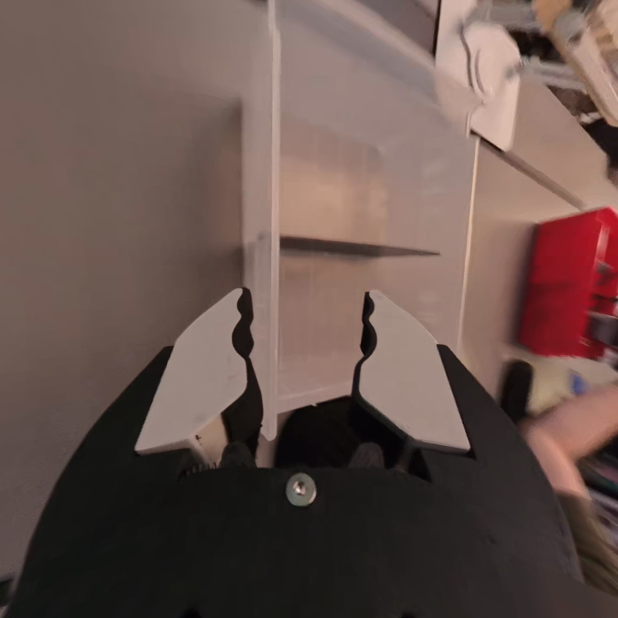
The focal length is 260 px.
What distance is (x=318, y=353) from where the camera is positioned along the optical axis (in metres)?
0.303

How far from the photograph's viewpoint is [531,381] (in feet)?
1.961

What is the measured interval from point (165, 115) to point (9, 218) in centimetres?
12.9

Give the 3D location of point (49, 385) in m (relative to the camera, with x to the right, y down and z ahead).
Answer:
(-0.185, 0.055, 0.185)

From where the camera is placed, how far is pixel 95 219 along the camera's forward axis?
18.8 cm

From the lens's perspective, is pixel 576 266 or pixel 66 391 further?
pixel 576 266

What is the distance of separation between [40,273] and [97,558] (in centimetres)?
21.0

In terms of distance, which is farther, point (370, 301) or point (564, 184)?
point (564, 184)

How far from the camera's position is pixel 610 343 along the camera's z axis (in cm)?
55.6

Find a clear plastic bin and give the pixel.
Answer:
(368, 200)

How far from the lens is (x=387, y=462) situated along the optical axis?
69 mm

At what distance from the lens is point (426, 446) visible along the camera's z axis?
0.061 metres

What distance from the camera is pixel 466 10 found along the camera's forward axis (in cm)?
36.2

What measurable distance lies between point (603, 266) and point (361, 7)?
0.722 metres

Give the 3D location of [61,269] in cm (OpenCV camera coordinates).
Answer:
(-17.3, -2.8, 18.1)

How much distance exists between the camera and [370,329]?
0.322ft

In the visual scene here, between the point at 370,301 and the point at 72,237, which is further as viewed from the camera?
the point at 72,237

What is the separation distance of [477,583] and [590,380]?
4.977 feet
